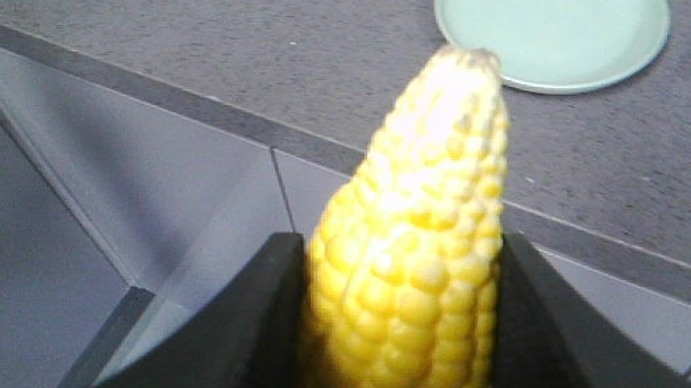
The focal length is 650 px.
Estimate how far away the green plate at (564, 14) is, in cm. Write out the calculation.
True span ≈ 20.3 cm
Edge pixels: (436, 14), (669, 14)
Apparent span = 669 − 436 = 233 px
Distance = focal length × true span / apparent span = 650 × 20.3 / 233 = 56.6 cm
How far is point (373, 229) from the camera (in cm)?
10.6
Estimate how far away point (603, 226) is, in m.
0.480
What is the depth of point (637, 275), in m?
0.498
